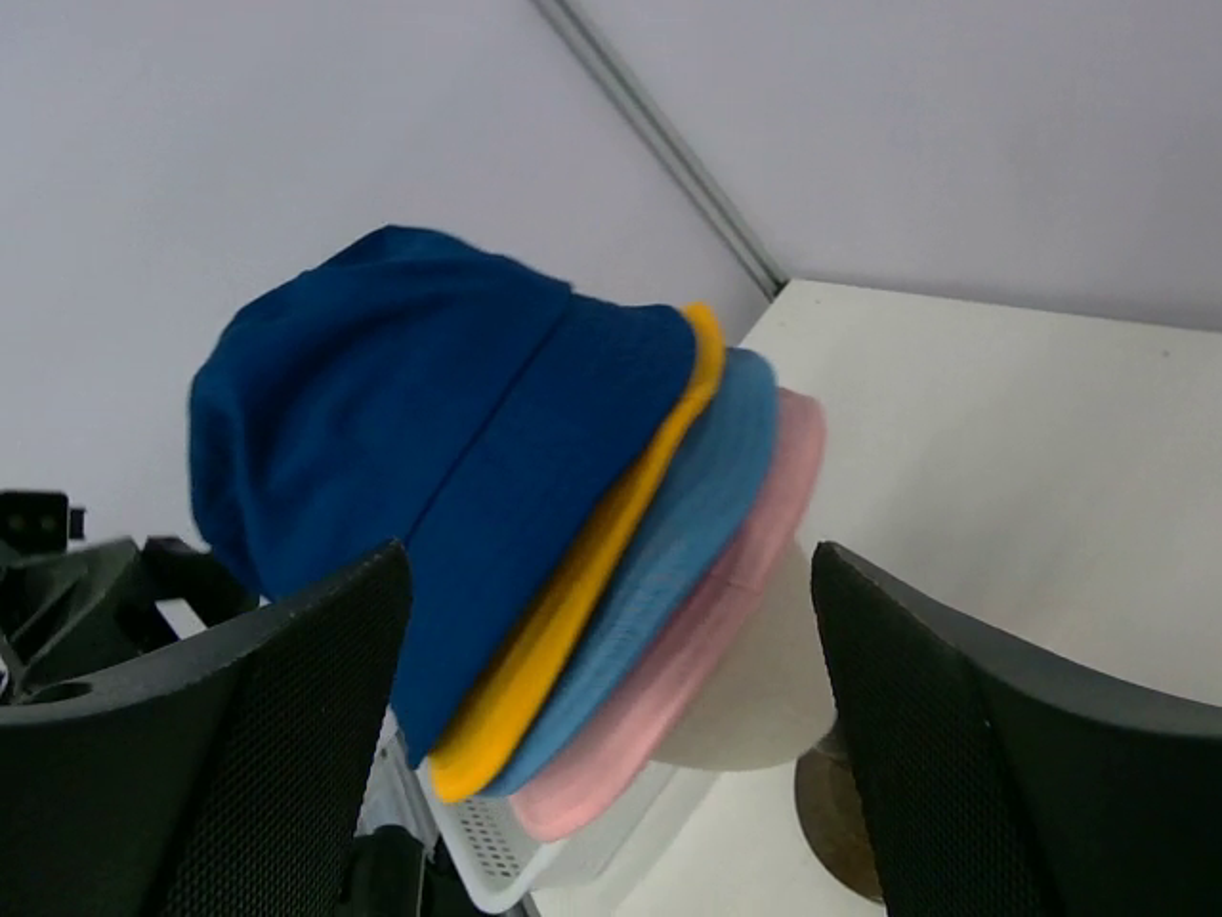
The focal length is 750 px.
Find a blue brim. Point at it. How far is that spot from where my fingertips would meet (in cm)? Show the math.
Where the fingertips would meet: pixel (613, 548), depth ≈ 14.9 cm
Blue brim: pixel (718, 469), depth ≈ 23.8 cm
Forward = object depth - fingertip depth = 23.8 - 14.9 = 8.9 cm
Right of the fingertips ≈ 3.3 cm
Down from the fingertips ≈ -1.5 cm
Distance = √(forward² + right² + down²) = √(8.9² + 3.3² + (-1.5)²) = 9.6 cm
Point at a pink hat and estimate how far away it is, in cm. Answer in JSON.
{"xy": [600, 763], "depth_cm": 24.2}
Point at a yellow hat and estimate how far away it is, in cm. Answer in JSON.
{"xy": [499, 711], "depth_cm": 23.2}
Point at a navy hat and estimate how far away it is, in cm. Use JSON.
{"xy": [426, 392], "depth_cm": 25.2}
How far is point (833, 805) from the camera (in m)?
0.52
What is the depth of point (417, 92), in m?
0.75
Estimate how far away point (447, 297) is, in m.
0.26
